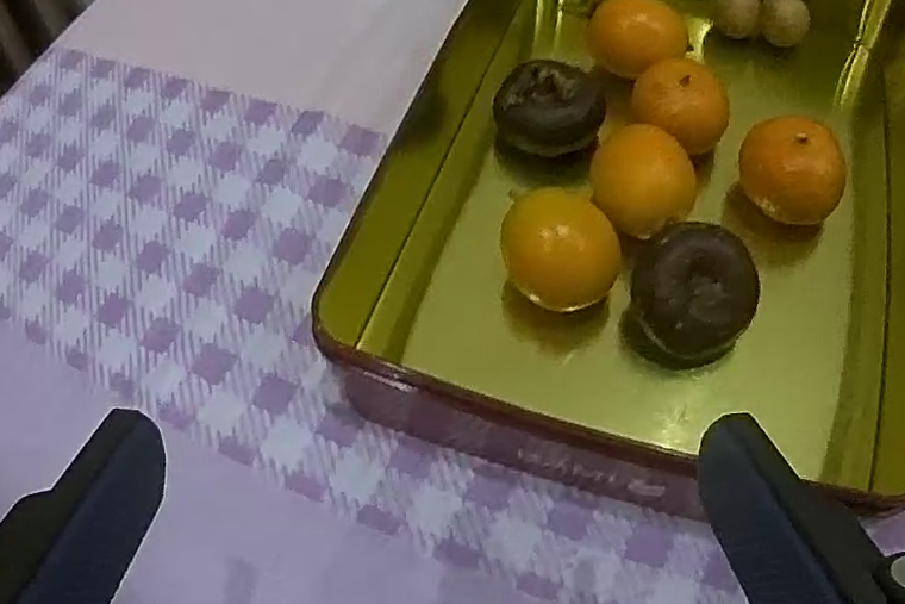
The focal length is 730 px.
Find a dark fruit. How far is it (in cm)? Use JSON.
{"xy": [547, 110], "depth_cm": 26.5}
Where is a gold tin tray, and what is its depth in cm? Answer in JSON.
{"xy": [441, 352], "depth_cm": 23.9}
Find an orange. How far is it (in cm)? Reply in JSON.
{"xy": [792, 168], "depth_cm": 23.2}
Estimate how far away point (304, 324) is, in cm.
24.9
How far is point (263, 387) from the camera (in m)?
0.24
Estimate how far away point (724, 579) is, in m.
0.18
